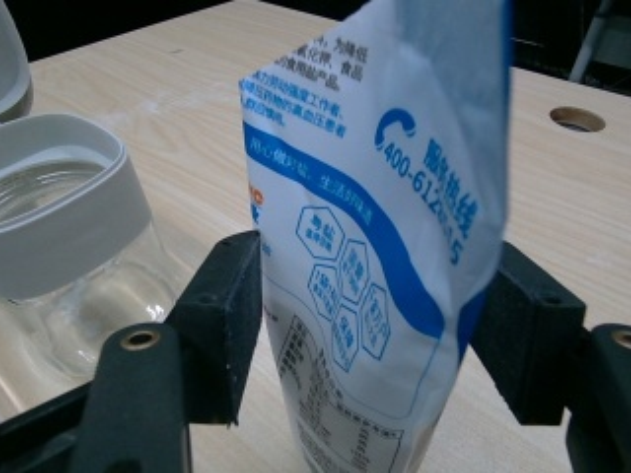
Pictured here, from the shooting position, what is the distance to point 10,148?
0.202 metres

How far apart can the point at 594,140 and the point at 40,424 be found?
17.31 inches

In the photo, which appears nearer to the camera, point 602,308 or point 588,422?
point 588,422

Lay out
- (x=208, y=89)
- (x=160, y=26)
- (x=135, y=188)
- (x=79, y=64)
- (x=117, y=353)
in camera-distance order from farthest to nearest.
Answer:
(x=160, y=26) > (x=79, y=64) > (x=208, y=89) > (x=135, y=188) > (x=117, y=353)

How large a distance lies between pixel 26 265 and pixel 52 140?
0.080 m

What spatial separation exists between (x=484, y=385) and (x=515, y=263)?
0.150m

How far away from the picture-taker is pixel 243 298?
0.081 metres

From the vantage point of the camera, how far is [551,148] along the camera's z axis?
14.42 inches

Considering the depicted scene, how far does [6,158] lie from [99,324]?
0.318ft

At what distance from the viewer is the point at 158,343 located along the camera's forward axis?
66 mm

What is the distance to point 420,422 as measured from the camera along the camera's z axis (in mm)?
86

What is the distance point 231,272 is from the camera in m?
0.081

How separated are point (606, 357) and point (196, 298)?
2.53 inches

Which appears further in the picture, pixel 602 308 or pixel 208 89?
pixel 208 89

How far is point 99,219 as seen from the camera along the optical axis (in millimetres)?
172

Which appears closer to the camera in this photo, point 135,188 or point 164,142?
point 135,188

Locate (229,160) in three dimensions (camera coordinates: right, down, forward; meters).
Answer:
(-0.071, -0.063, 0.357)

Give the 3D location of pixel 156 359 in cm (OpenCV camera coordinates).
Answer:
(-2.3, 1.8, 6.3)

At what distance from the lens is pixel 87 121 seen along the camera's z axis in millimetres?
199

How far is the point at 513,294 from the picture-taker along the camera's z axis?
0.079m

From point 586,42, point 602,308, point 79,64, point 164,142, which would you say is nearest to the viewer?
point 602,308

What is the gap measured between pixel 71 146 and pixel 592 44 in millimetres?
1643

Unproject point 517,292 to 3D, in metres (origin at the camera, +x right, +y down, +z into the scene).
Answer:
(0.037, 0.010, 0.078)
